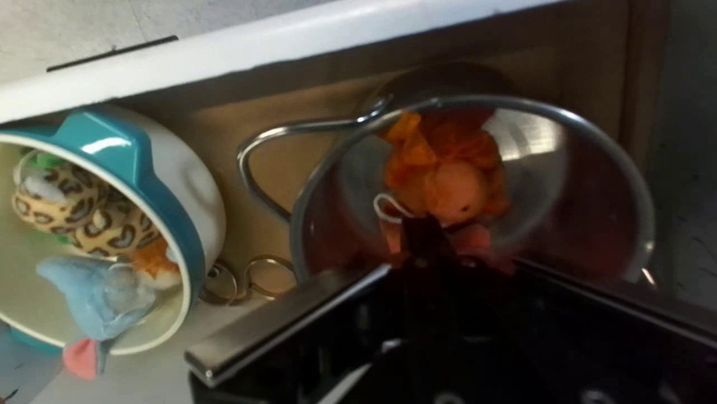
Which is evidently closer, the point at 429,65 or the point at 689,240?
the point at 689,240

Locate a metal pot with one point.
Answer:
(591,186)

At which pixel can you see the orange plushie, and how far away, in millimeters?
(454,186), 165 millimeters

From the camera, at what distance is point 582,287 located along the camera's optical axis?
0.333 ft

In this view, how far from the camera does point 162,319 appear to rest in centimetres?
21.5

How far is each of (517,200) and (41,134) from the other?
20.2 centimetres

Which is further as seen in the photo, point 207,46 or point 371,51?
point 371,51

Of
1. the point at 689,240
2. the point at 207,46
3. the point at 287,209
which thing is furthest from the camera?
the point at 287,209

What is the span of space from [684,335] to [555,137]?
11.0 centimetres

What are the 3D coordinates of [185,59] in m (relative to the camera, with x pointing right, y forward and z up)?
(-0.050, 0.121, 0.042)

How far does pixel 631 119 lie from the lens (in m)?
0.168

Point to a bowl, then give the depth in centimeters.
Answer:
(173,169), 19.6 centimeters

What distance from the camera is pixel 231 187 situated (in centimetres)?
23.2

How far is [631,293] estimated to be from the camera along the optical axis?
0.312 feet

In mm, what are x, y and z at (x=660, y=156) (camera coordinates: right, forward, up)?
(116, 158, 17)

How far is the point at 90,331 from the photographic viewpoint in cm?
21.0

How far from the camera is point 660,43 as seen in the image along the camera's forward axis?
0.489 ft

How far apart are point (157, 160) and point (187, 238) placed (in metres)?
0.038

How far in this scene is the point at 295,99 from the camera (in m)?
0.200

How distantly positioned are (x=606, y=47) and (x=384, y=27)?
108 millimetres
